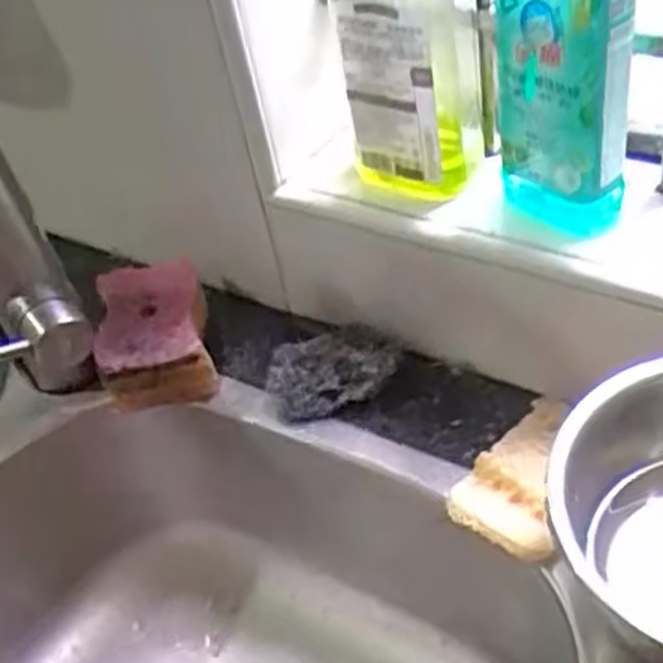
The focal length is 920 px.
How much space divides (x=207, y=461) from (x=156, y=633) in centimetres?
13.8

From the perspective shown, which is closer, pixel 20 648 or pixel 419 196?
pixel 419 196

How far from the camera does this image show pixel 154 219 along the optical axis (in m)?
0.864

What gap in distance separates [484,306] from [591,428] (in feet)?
0.420

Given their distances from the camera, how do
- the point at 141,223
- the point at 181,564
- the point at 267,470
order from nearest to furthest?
the point at 267,470 < the point at 181,564 < the point at 141,223

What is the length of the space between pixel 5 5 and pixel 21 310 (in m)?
0.206

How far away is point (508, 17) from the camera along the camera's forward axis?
1.613ft

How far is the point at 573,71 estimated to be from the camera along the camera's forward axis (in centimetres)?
46.5

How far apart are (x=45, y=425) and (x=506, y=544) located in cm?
32.7

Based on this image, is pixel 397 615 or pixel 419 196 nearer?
pixel 419 196

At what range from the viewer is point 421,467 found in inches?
22.40

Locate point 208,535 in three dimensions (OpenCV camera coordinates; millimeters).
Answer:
(-93, 155, 705)

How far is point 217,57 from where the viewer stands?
0.627 m

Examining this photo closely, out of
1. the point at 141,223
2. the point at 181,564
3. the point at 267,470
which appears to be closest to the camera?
the point at 267,470

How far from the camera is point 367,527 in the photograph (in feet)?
2.037

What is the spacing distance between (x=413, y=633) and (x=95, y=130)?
0.471m

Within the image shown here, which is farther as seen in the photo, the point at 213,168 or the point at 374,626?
the point at 213,168

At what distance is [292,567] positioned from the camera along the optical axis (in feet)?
2.236

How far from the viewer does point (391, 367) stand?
60.3 cm

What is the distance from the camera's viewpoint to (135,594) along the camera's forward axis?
70.4cm

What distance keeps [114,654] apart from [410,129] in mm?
433

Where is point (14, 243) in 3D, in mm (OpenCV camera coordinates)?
(-192, -54, 574)

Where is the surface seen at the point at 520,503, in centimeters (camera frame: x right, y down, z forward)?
(10.8, 9.9, 52.1)
